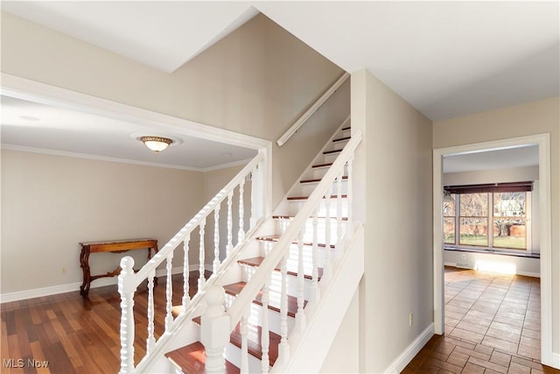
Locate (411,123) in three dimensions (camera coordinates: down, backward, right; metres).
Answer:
(-0.61, -2.64, 1.25)

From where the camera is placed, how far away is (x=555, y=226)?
7.87 feet

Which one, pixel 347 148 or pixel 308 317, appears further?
pixel 347 148

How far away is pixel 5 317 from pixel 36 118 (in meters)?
2.69

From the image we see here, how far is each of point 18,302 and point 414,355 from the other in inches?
215

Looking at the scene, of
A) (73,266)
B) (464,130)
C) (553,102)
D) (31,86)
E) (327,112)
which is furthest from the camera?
(73,266)

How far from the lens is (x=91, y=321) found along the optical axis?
11.4ft

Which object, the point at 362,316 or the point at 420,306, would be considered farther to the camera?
the point at 420,306

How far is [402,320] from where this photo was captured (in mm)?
2395

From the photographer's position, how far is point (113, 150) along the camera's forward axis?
184 inches

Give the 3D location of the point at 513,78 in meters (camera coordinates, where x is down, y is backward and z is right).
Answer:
(-0.82, -2.09, 1.75)

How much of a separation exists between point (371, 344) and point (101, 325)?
10.5 ft

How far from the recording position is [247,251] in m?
2.61

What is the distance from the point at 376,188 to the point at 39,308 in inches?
192

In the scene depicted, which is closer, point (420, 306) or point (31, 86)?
point (31, 86)

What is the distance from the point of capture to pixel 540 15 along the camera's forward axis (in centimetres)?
140

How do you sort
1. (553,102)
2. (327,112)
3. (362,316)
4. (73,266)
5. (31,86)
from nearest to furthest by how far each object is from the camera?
(31,86)
(362,316)
(553,102)
(327,112)
(73,266)

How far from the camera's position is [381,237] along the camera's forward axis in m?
2.12

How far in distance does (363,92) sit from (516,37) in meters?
0.87

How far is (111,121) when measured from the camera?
3.17 m

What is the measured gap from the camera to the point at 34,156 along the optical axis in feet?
14.9

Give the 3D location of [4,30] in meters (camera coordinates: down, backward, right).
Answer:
(-0.82, -1.45, -1.44)

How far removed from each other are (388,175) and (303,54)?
82.2 inches
